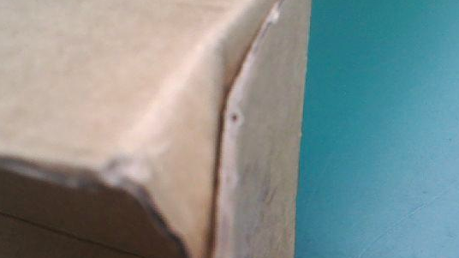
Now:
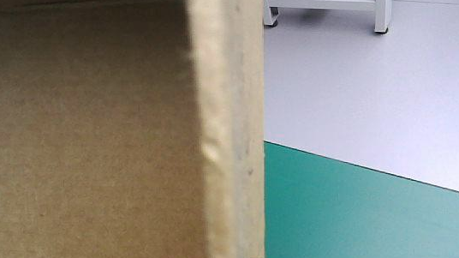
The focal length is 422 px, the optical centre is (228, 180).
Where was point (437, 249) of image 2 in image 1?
out of view
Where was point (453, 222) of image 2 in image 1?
out of view
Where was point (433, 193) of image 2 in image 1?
out of view
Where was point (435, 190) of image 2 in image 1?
out of view
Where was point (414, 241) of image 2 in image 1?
out of view
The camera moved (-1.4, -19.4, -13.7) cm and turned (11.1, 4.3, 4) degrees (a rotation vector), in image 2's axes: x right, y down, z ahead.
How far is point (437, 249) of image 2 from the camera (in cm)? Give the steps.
In image 1: out of view, so can't triangulate
Depth by eye ~ 47.6 cm
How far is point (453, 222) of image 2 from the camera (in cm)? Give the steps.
In image 1: out of view, so can't triangulate
Depth by eye ~ 49.0 cm
